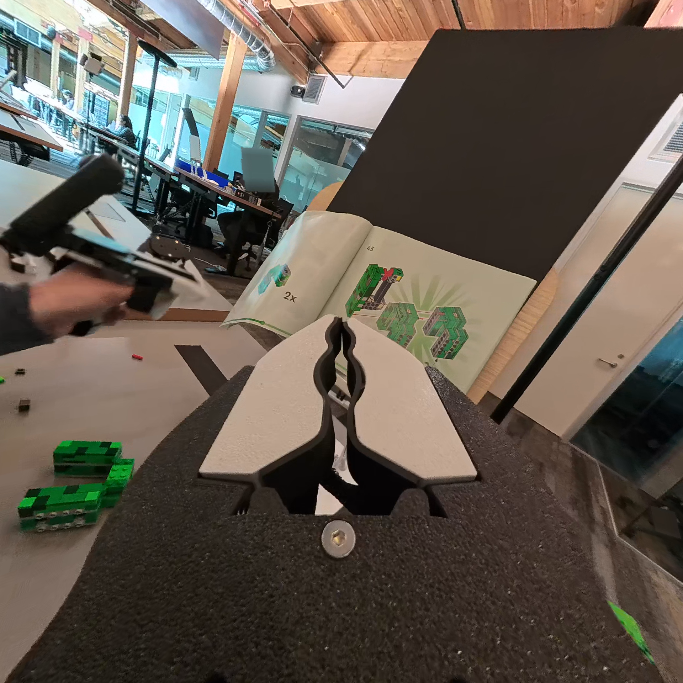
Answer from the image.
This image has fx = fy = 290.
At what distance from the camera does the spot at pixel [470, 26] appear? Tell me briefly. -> Looking through the camera, the spot at pixel [470, 26] is about 313.6 centimeters away.
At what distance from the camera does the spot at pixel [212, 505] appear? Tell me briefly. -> Looking through the camera, the spot at pixel [212, 505] is about 5.8 centimeters away.
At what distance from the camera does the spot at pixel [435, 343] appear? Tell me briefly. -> Looking through the camera, the spot at pixel [435, 343] is about 29.7 centimeters away.
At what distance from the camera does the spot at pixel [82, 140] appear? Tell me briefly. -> Looking through the camera, the spot at pixel [82, 140] is about 470.3 centimeters away.
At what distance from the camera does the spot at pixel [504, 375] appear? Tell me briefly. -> Looking through the camera, the spot at pixel [504, 375] is about 333.9 centimeters away.
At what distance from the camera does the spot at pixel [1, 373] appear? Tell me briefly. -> Looking through the camera, the spot at pixel [1, 373] is about 34.9 centimeters away.
